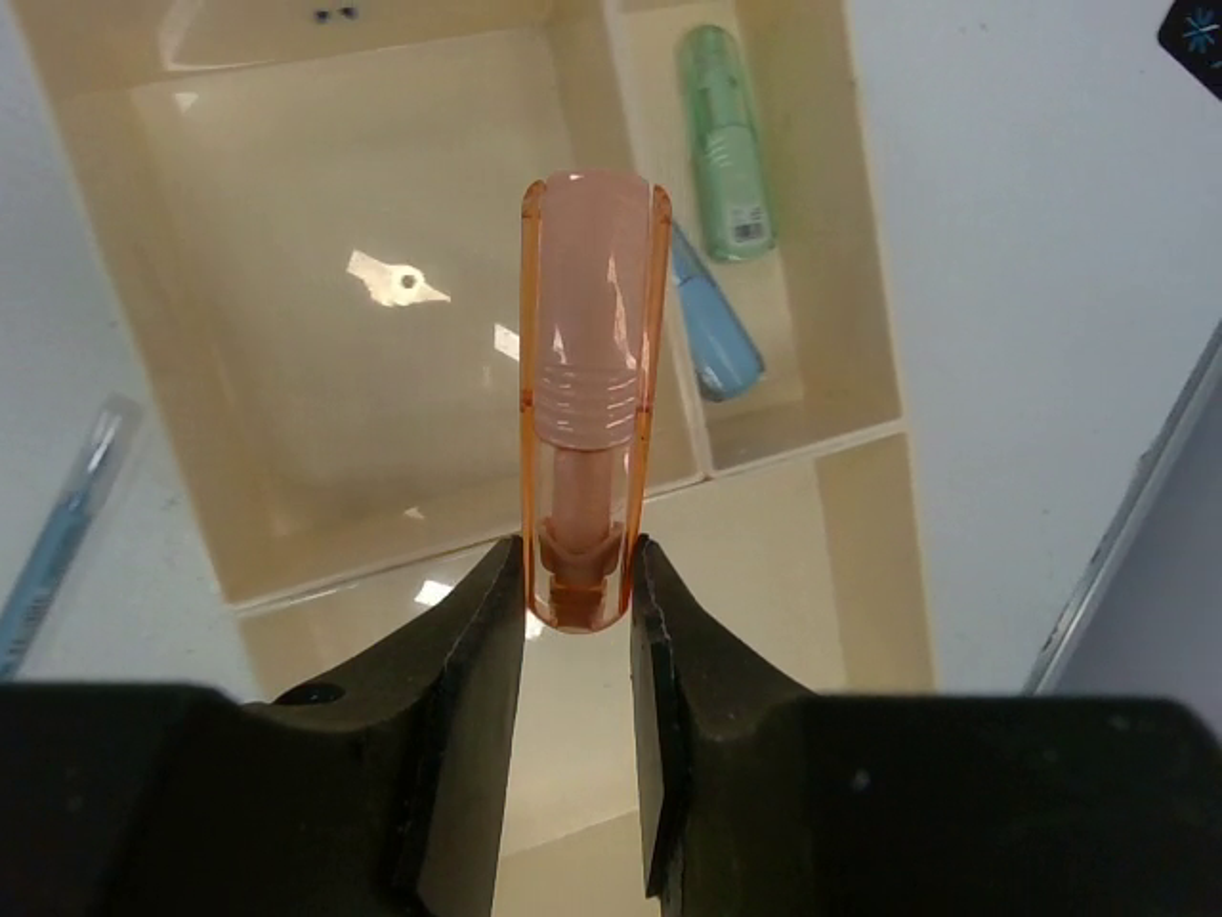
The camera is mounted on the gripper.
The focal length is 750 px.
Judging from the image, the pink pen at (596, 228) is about 83 millimetres long.
